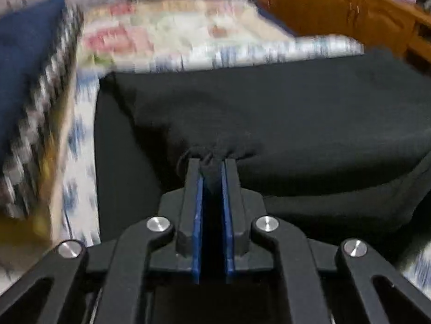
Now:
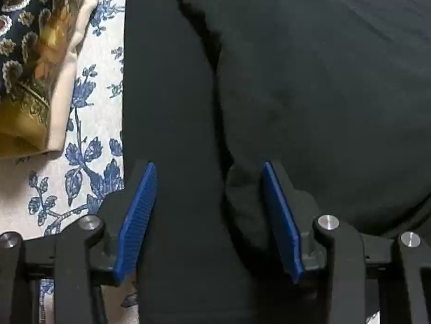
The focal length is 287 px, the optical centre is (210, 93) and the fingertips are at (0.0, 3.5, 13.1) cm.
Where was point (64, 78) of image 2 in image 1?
[56, 191]
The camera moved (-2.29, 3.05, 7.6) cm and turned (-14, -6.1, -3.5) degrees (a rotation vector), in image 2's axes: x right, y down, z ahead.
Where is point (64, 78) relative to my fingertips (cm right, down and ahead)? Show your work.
Same point in image 1: (56, 191)
Lens distortion: too large to triangulate
Depth ~ 15.0 cm
Right of the camera ~ -8.4 cm
Down from the camera ~ -0.9 cm
From the fingertips = (right, down, depth) - fingertips = (-8.4, -0.9, 15.0) - (0.0, 3.5, 13.1) = (-8.4, -4.4, 1.9) cm
Would the fingertips close on that exact spot? no
